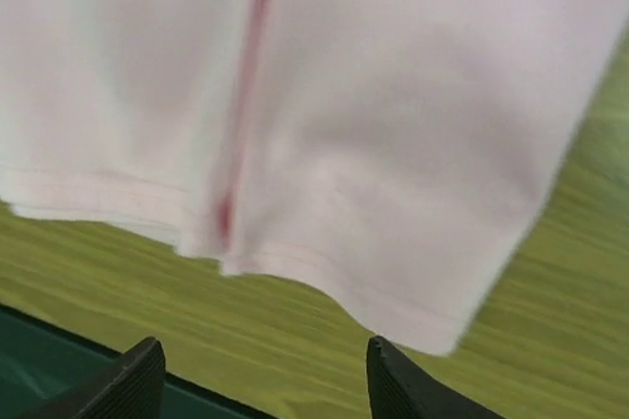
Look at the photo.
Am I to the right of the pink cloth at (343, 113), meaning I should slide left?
no

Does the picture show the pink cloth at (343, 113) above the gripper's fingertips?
yes

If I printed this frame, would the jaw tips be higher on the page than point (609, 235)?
no

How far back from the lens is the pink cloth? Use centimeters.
18.8 centimeters

